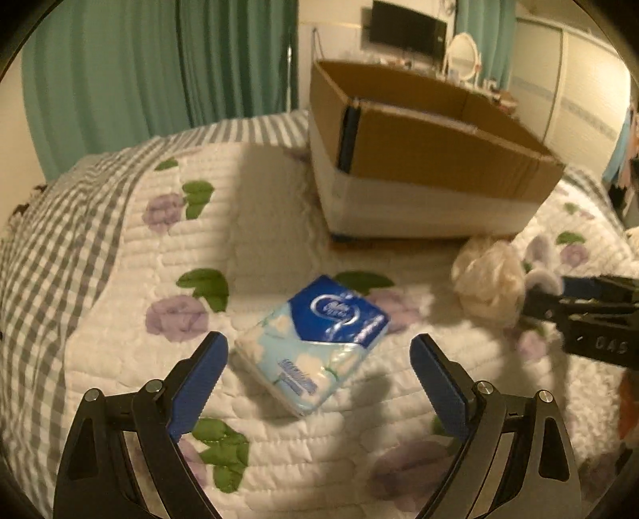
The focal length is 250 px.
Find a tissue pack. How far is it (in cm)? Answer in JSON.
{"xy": [314, 343], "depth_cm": 11.7}
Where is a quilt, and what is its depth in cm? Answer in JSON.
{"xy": [132, 288], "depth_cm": 15.2}
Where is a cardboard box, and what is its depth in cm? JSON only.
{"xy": [423, 160], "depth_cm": 11.5}
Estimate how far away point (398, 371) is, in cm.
12.6
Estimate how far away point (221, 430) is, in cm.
10.2
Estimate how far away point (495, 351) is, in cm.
12.9
